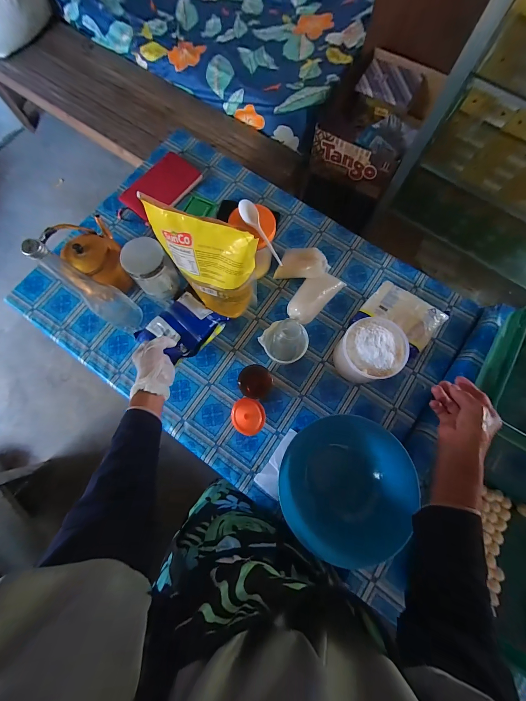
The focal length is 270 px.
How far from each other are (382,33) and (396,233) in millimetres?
716

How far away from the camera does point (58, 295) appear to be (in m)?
0.66

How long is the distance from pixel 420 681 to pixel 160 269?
655mm

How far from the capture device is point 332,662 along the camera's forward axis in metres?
0.20

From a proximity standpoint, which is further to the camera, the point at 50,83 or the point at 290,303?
the point at 50,83

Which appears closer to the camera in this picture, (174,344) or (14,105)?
(174,344)

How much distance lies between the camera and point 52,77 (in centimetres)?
114.4

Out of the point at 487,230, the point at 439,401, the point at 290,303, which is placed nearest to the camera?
the point at 439,401

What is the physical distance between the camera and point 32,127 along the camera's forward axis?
4.944 ft

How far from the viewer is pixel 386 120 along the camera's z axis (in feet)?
3.23

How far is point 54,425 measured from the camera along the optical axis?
48.85 inches

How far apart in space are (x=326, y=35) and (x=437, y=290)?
122.7cm

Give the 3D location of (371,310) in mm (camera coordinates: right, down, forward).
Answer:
(251, -94, 619)

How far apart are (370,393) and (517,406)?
0.26m

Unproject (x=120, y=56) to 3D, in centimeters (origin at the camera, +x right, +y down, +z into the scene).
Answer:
(-61.9, -127.8, 116.1)

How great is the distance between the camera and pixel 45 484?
1.21 m

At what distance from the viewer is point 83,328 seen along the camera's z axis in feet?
2.14

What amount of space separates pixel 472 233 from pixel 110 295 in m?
1.42

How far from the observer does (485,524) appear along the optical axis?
0.50 meters

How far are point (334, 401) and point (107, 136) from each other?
4.586 feet

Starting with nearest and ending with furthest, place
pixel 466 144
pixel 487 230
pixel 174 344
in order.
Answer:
pixel 174 344 → pixel 466 144 → pixel 487 230

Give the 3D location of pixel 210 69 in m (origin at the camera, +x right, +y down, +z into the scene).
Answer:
(-0.215, -1.151, 1.092)

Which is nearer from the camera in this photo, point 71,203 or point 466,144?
point 466,144
